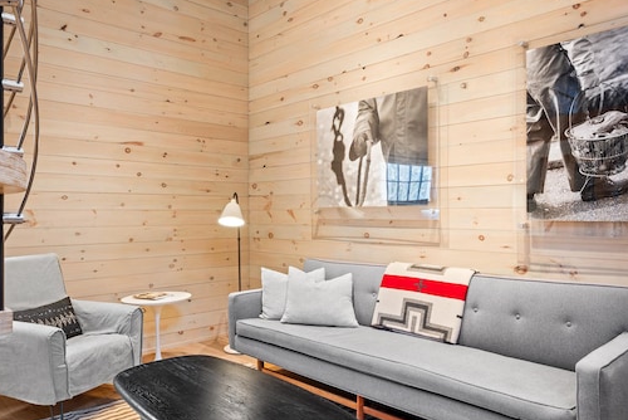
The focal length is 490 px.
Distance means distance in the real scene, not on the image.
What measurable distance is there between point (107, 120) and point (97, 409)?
2187mm

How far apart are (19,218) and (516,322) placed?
2477mm

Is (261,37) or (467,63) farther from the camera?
(261,37)

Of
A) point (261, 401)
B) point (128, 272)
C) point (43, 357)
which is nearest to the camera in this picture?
point (261, 401)

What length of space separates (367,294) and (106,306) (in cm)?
178

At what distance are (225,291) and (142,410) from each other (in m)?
2.72

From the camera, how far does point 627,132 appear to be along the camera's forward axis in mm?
2543

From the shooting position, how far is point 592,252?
2.69 meters

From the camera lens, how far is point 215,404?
2.06 metres

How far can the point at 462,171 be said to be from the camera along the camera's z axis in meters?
3.24

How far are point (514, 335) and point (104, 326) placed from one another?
2512 mm

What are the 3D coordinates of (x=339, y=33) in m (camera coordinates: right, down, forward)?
(0.21, -1.44, 4.03)

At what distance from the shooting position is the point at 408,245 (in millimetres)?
3546

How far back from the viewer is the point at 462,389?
2250 mm

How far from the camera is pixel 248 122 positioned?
16.1ft

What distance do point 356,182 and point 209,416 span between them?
2279 mm

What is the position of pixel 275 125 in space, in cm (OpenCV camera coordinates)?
(-36, -79, 460)

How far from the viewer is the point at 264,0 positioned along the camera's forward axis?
4721 mm

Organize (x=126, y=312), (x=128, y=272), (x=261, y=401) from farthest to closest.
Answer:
(x=128, y=272) > (x=126, y=312) > (x=261, y=401)

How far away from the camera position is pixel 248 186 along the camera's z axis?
16.0ft

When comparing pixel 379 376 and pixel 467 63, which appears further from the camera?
pixel 467 63

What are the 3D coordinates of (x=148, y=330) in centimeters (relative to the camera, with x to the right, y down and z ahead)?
(-143, 104, 420)

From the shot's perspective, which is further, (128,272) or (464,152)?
(128,272)
